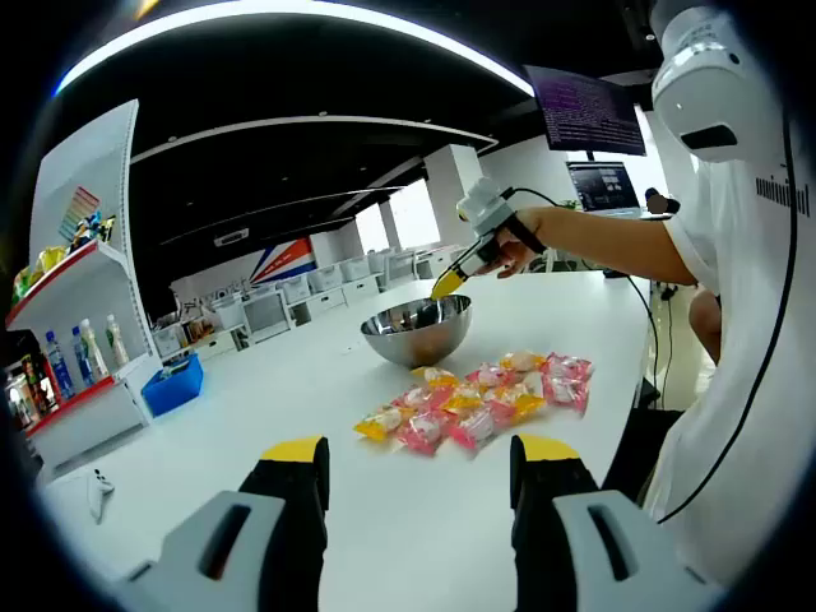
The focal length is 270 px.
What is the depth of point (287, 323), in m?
2.27
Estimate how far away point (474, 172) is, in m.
4.22
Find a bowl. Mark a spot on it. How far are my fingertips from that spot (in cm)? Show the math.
Where the fingertips would meet: pixel (412, 414), depth: about 12.4 cm
Bowl: pixel (417, 332), depth: about 37.8 cm
Ahead = object depth - fingertip depth = 37.8 - 12.4 = 25.4 cm
Right of the fingertips: about 0.2 cm
Down from the fingertips: about -2.0 cm
Distance = sqrt(ahead^2 + right^2 + down^2) = sqrt(25.4^2 + 0.2^2 + (-2.0)^2) = 25.5 cm
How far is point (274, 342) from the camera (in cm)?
94.5
